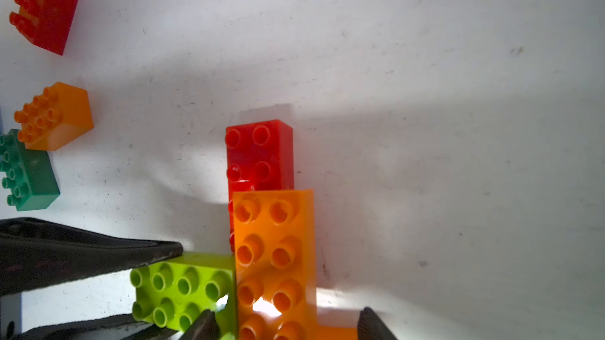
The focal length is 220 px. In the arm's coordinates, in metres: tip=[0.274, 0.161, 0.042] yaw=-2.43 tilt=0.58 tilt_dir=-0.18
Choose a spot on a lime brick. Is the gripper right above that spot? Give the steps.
Lime brick: pixel (182, 289)
Going straight down, the gripper lands at: (289, 320)
Gap right in the picture ≈ -0.051 m
Gap up in the picture ≈ 0.007 m
Picture right, in the arm's axes = (cos(yaw), sin(yaw)) = (cos(-2.43), sin(-2.43)) = (-0.757, -0.653)
Picture up, in the arm's axes = (-sin(yaw), cos(yaw)) = (0.653, -0.757)
Move = gap right × picture right + gap up × picture up = -0.051 × (-0.757, -0.653) + 0.007 × (0.653, -0.757) = (0.043, 0.028) m
Goal = tip + move = (0.274, 0.161) + (0.043, 0.028) = (0.317, 0.189) m
Distance to move = √(0.043² + 0.028²) = 0.051 m
Lined up (within 0.02 m)? 0.051 ≥ 0.02, so no
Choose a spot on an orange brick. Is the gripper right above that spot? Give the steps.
Orange brick: pixel (275, 254)
Going straight down, the gripper lands at: (289, 320)
Gap right in the picture ≈ -0.003 m
Gap up in the picture ≈ 0.028 m
Picture right, in the arm's axes = (cos(yaw), sin(yaw)) = (cos(-2.43), sin(-2.43)) = (-0.757, -0.653)
Picture up, in the arm's axes = (-sin(yaw), cos(yaw)) = (0.653, -0.757)
Move = gap right × picture right + gap up × picture up = -0.003 × (-0.757, -0.653) + 0.028 × (0.653, -0.757) = (0.021, -0.019) m
Goal = tip + move = (0.274, 0.161) + (0.021, -0.019) = (0.295, 0.142) m
Distance to move = √(0.021² + (-0.019)²) = 0.028 m
Lined up (within 0.02 m)? 0.028 ≥ 0.02, so no
